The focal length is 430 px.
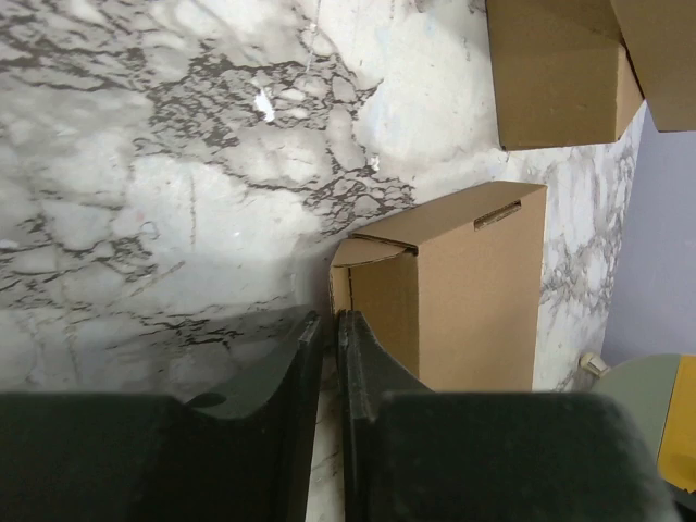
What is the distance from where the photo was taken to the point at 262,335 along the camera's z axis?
0.460 ft

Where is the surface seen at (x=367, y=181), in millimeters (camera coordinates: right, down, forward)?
(6, -33, 167)

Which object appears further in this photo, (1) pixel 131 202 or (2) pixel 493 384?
(2) pixel 493 384

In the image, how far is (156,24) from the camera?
10.0 cm

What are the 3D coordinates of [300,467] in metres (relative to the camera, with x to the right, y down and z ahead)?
(-0.011, 0.041, 0.087)

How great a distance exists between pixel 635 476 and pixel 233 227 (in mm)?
113

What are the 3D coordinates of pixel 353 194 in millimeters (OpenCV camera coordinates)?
(1, -28, 162)

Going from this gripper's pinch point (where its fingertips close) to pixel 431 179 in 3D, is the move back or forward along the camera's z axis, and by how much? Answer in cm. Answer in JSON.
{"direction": "forward", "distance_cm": 5.3}

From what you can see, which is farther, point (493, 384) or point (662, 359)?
point (662, 359)

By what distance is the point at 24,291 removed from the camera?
0.294ft

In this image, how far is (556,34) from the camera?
0.660 feet

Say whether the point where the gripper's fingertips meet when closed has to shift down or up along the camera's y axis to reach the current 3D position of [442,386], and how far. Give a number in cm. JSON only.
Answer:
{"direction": "down", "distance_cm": 3.1}

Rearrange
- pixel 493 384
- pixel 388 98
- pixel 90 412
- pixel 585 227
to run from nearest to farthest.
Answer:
1. pixel 90 412
2. pixel 388 98
3. pixel 493 384
4. pixel 585 227

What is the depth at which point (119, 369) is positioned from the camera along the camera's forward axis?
0.107 meters

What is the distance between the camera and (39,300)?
0.092m

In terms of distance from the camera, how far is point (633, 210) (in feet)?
2.082

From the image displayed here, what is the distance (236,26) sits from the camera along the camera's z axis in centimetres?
11.6

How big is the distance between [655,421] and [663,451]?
0.029m

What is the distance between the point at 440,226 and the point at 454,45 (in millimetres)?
95

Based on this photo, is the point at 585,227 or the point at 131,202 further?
the point at 585,227

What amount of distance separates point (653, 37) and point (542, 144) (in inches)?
2.66

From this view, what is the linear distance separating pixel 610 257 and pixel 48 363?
633 millimetres

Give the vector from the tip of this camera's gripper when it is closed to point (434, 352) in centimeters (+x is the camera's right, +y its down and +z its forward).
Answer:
(3.9, 1.5, 1.7)

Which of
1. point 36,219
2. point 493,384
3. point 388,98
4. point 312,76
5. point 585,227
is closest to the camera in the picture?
point 36,219

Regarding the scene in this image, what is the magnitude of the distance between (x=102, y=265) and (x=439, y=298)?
11.2 centimetres

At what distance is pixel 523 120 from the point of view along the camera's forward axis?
23.4 cm

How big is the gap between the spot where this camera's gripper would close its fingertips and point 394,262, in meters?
0.030
